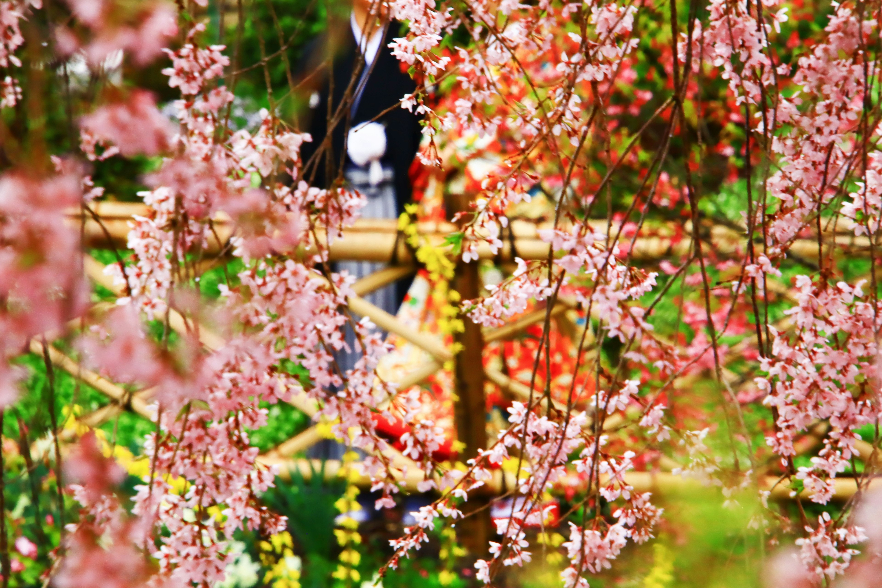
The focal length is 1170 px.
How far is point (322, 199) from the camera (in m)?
2.201
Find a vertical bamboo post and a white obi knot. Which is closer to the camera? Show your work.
Vertical bamboo post: pixel (471, 396), depth ≈ 298.1 cm
White obi knot: pixel (368, 148), depth ≈ 347.1 cm
Depths: 298.1 < 347.1
Closer to the camera: vertical bamboo post
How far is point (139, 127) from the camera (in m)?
1.646
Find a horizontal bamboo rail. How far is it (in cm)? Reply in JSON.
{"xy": [389, 238], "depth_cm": 298.8}
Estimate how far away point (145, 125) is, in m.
1.647
